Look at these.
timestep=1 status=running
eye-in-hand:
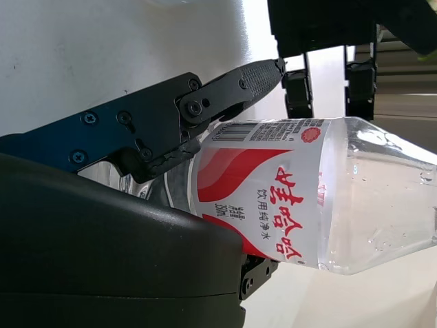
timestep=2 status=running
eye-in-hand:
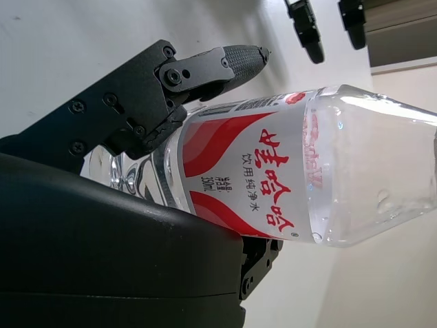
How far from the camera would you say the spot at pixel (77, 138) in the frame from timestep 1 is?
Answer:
70 millimeters.
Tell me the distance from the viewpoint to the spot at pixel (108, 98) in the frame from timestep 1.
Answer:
159 millimeters.
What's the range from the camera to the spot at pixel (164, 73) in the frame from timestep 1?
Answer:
191 millimeters.
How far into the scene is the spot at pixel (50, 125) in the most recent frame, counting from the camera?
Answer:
67 millimeters.
